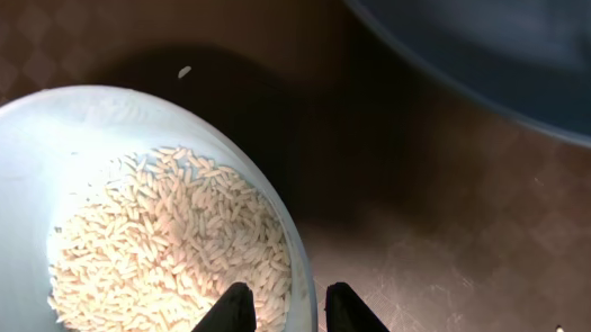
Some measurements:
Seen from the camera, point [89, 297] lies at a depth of 13cm.
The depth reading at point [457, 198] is 13cm.
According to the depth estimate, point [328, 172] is 13cm from the camera.
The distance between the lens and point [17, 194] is 12cm.
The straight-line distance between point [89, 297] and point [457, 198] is 14cm.
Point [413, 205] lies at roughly 13cm from the camera.
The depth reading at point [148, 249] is 13cm.
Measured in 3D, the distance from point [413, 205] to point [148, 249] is 10cm.
